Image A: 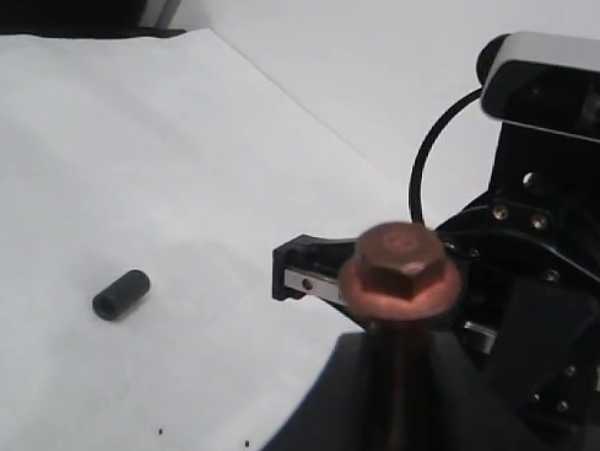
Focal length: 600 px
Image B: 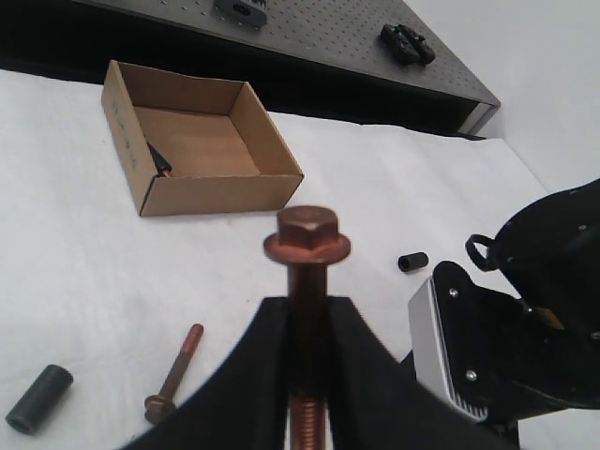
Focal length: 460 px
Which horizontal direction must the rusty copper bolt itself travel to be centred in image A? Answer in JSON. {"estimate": "left"}
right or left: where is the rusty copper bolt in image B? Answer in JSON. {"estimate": "left"}
